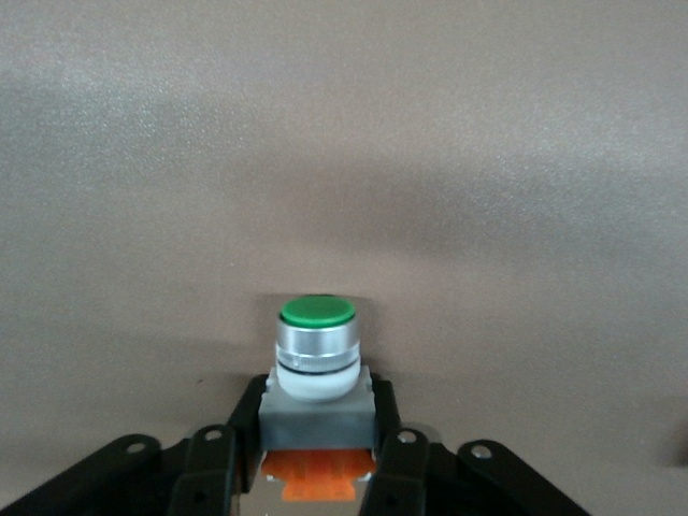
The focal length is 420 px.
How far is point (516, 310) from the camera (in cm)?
15.1
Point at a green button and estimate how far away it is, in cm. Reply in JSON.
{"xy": [314, 312], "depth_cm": 13.5}
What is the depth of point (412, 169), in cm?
13.7
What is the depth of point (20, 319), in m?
0.14
